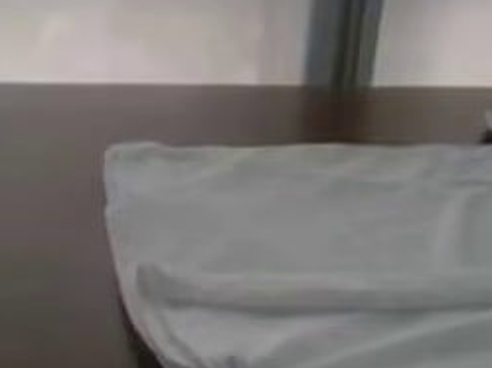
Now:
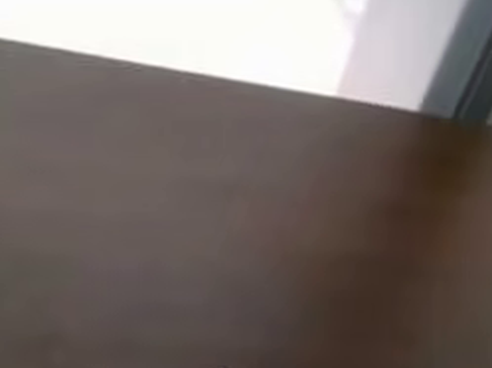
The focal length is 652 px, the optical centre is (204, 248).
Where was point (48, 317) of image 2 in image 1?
[5, 179]
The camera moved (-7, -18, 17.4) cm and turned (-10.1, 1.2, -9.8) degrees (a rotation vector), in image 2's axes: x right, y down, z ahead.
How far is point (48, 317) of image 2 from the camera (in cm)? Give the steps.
Same point in image 1: (5, 179)
Lens distortion: small
With the camera's turn undone = (5, 179) rotated by (10.1, -1.2, 9.8) degrees = (7, 23)
Disparity in y = 23 - 317 = -294 px
Pixels from centre = 23 - 248 = -225 px
Depth = (focal length * move down - pixels from centre * move ahead) / disparity = (652 * (-18) - (-225) * 17.4) / (-294) = (-11736 - (-3915)) / (-294) = -7821 / (-294) = 26.6 cm
